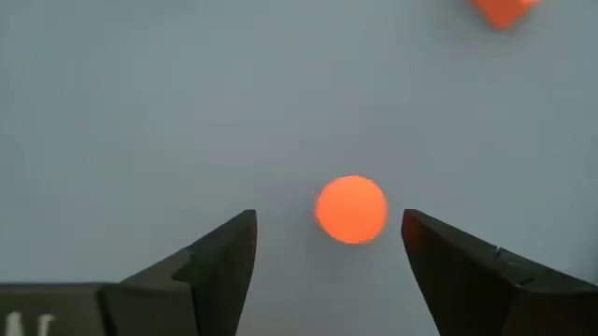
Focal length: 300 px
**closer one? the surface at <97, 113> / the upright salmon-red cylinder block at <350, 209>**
the upright salmon-red cylinder block at <350, 209>

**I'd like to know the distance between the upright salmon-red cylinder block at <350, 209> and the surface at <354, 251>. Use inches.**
2.6in

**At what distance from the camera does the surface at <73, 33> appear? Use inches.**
8.2in

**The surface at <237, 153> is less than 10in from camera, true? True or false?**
true

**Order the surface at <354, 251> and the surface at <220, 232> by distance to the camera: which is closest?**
the surface at <220, 232>

